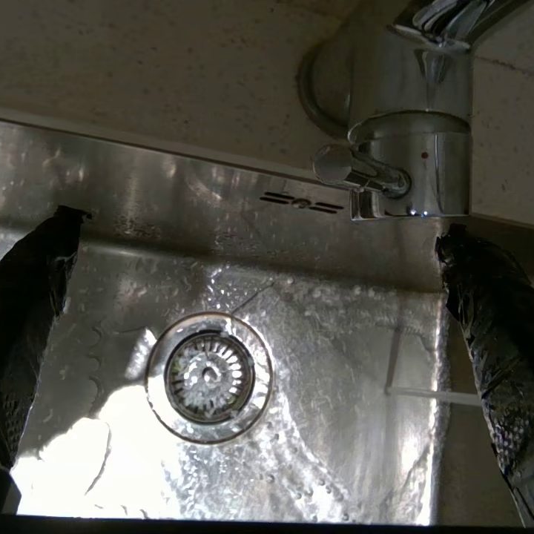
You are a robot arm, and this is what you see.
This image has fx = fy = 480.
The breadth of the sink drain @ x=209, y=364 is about 112 mm.
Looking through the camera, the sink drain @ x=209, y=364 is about 440 mm away.
